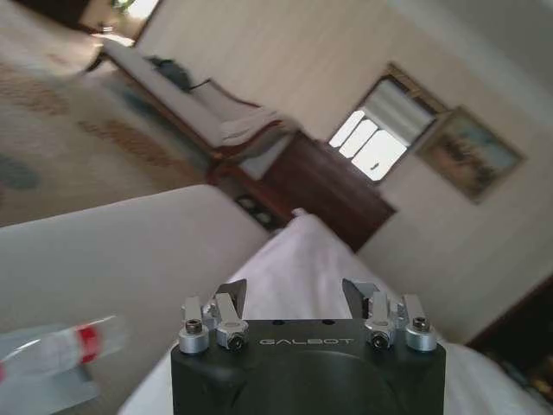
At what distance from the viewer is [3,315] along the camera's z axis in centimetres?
54.6

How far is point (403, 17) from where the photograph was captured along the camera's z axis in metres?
3.216

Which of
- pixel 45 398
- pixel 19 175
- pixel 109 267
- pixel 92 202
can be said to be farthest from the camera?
pixel 92 202

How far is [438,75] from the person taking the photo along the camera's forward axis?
3231 millimetres

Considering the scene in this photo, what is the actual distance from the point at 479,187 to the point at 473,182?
0.071 m

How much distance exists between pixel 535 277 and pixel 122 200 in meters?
3.755

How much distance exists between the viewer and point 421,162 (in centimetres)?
338.0

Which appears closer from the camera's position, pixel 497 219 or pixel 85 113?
pixel 85 113

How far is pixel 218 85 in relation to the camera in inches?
143.43

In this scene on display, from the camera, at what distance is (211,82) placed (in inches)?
142.22

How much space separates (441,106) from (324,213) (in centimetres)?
151.1

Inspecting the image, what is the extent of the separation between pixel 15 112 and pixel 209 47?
224.7cm

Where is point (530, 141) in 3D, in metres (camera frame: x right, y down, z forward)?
(2.348, -0.662, 3.164)

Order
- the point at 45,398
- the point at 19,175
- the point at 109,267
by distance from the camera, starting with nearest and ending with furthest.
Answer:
1. the point at 45,398
2. the point at 109,267
3. the point at 19,175

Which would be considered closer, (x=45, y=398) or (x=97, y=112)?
(x=45, y=398)

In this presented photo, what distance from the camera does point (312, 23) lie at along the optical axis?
3.380 m

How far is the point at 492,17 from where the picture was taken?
268.1 cm

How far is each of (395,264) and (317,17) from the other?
2.633 metres

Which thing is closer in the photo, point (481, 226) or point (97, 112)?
point (97, 112)

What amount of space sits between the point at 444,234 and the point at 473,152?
2.769 ft

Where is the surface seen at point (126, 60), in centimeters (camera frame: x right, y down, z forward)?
(-139.0, -138.1, 309.1)

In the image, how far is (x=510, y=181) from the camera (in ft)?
10.660

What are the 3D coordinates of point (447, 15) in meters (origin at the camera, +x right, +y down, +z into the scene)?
(1.527, -1.788, 3.070)
